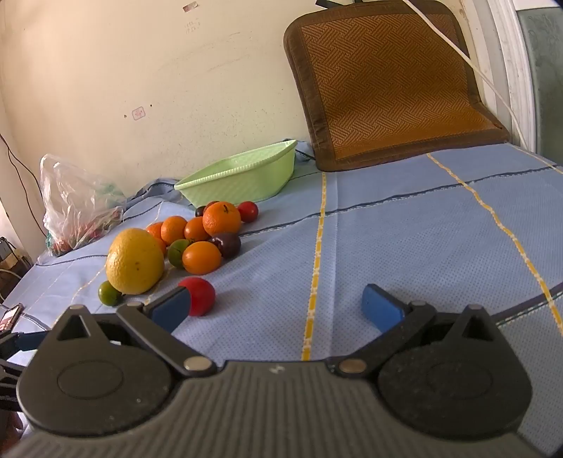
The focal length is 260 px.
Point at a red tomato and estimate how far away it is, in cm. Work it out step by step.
Location: (202, 293)
Edges: (192, 276), (205, 313)
Size in pixels = √((205 - 192)² + (313 - 276)²) = 39 px
Actual size ≈ 2.9 cm
Depth = focal length · actual size / size in pixels = 260 · 2.9 / 39 = 19.3 cm
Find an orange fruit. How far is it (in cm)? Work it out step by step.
Location: (202, 256)
Edges: (195, 242), (207, 273)
Size in pixels = √((207 - 195)² + (273 - 242)²) = 33 px
Actual size ≈ 3.0 cm
Depth = focal length · actual size / size in pixels = 260 · 3.0 / 33 = 23.6 cm
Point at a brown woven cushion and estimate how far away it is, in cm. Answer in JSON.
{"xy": [386, 91], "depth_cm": 40.8}
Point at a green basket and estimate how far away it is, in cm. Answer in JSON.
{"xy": [255, 175], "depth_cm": 33.2}
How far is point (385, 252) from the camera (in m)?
0.182
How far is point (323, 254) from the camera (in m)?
0.205
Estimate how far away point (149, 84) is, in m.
0.464
